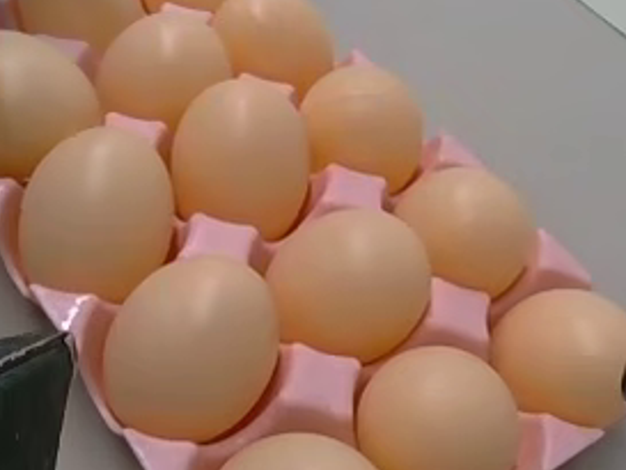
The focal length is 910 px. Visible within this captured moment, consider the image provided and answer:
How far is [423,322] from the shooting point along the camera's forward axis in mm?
230

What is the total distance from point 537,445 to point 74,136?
140mm

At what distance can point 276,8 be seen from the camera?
0.291m

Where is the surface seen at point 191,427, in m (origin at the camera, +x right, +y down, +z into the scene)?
(-0.027, 0.043, 0.200)

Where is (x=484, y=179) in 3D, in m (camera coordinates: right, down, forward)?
(0.047, -0.015, 0.254)

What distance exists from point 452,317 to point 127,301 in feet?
0.269

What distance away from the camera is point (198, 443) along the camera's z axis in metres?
0.203

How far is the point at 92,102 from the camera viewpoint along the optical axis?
0.840 feet

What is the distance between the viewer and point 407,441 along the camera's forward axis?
0.200 meters

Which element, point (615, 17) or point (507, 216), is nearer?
point (507, 216)

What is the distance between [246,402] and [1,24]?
6.40 inches

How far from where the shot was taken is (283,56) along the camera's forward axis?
0.285 metres

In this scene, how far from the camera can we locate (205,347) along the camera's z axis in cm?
19.9

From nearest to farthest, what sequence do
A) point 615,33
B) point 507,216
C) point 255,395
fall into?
point 255,395, point 507,216, point 615,33

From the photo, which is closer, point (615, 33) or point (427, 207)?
point (427, 207)

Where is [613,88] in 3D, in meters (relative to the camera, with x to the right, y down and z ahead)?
(0.125, -0.061, 0.388)

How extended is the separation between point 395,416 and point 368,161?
0.282ft

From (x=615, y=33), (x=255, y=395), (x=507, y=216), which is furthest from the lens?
(x=615, y=33)

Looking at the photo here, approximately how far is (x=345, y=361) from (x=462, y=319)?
36 mm

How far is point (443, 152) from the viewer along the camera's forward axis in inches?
10.92

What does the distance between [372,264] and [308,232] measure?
0.021m

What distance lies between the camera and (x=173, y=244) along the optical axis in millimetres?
241
